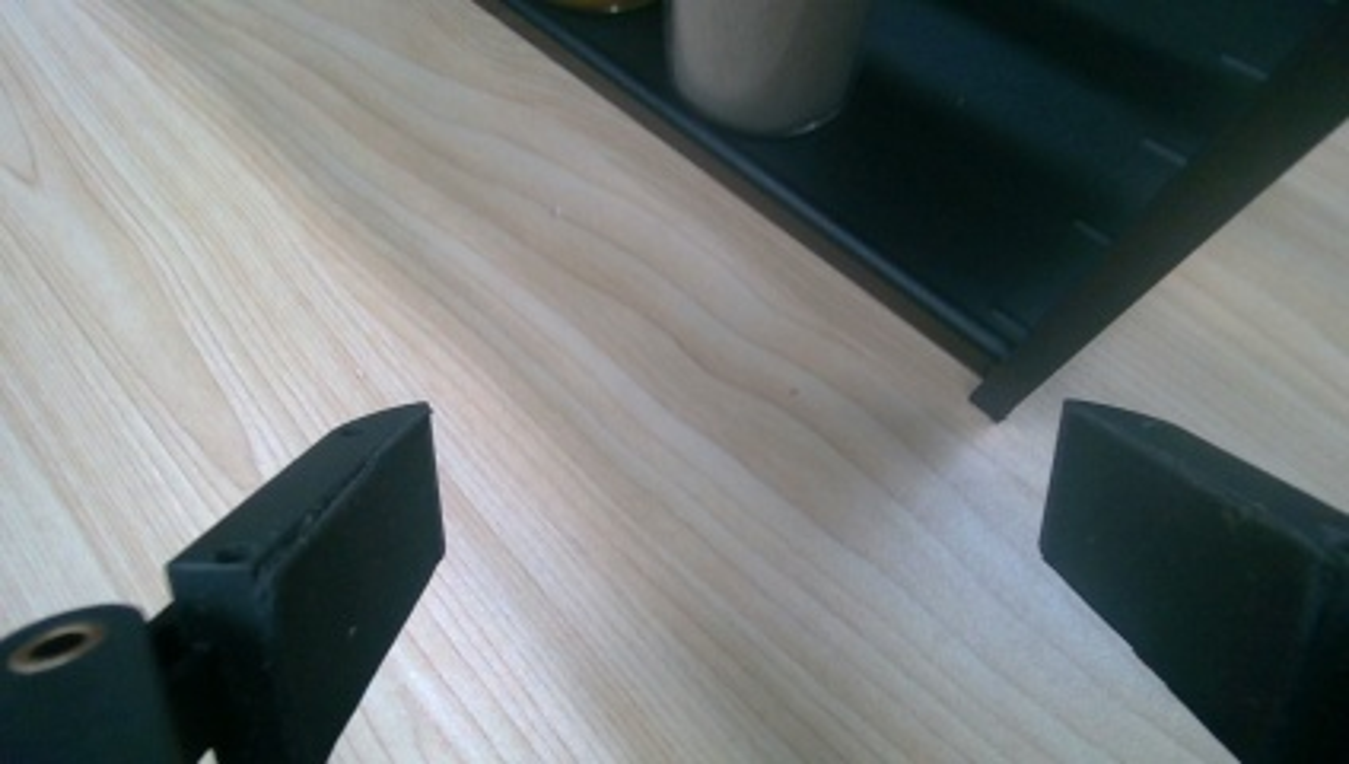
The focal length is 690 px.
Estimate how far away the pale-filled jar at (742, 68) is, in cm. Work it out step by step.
Physical span: about 5.9 cm
Edge pixels: (669, 68), (854, 68)
Span in the image = 854 - 669 = 185 px
Depth = focal length * physical span / span in the image = 690 * 5.9 / 185 = 22.0 cm
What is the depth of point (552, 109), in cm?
23.9
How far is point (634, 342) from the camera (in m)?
0.200
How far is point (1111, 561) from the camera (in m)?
0.084
